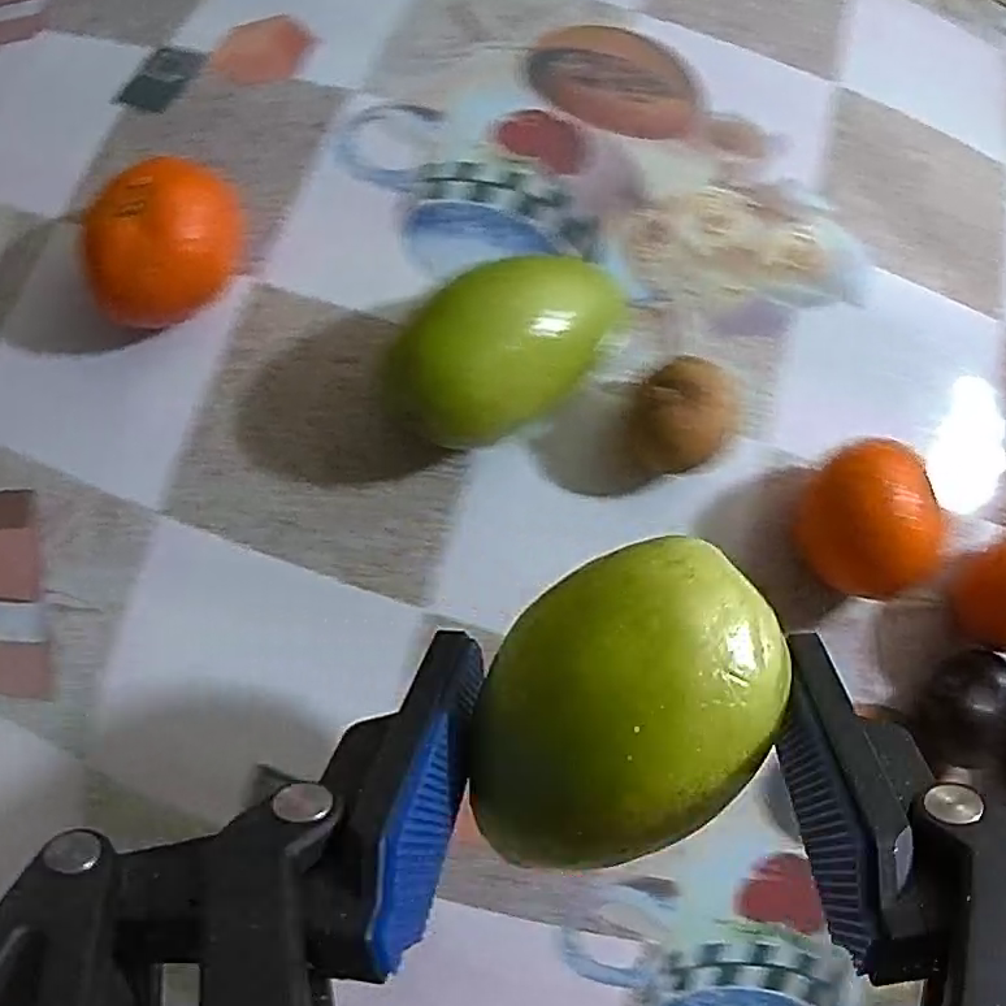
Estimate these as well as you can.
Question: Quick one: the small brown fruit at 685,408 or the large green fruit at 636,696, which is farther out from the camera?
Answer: the small brown fruit

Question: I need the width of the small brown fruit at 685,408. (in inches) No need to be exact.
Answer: 1 inch, roughly.

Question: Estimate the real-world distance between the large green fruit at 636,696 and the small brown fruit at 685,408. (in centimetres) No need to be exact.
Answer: That's roughly 9 centimetres.

